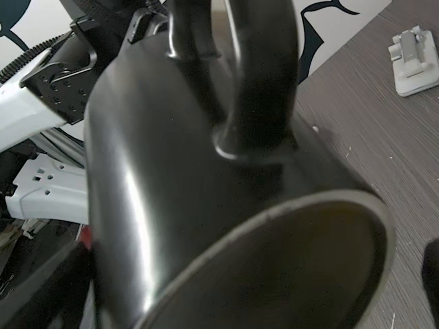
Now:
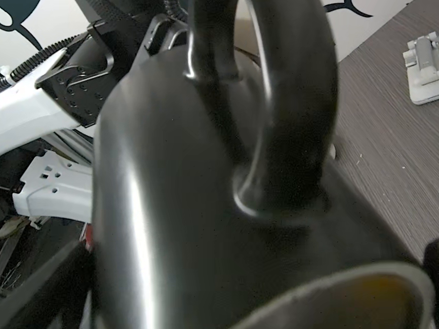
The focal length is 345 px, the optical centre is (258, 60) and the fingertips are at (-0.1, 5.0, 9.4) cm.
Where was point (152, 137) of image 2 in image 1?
[139, 115]
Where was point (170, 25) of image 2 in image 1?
[151, 18]
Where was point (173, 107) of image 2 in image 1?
[157, 86]
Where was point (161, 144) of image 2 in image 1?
[148, 118]
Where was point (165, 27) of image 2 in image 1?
[147, 20]
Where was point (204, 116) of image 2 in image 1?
[186, 90]
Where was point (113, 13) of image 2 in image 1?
[96, 9]
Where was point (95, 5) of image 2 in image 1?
[78, 1]
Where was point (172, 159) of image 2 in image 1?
[158, 129]
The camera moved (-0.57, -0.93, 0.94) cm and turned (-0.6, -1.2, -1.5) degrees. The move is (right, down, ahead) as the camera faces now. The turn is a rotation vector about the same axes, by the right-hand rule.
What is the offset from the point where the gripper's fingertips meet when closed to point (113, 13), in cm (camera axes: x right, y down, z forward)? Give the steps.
Match in image 1: (96, 9)
Lens distortion: small
Corrected for the turn = (96, 9) rotated by (0.6, 1.2, 1.5) degrees = (106, 2)
Shift in y = 2 - 13 = -11 px
Pixels from centre = 2 - 60 = -58 px
Depth = (focal length * move down - pixels from centre * move ahead) / shift = (345 * (-0.93) - (-58) * 0.94) / (-11) = (-320.85 - (-54.52)) / (-11) = -266.33 / (-11) = 24.2 cm
Right of the camera: about -10.2 cm
Down from the camera: about -3.1 cm
Offset = (right, down, depth) - fingertips = (-10.2, -3.1, 24.2) - (-0.1, 5.0, 9.4) = (-10.1, -8.1, 14.8) cm
Would closing now pinch that exact spot? no
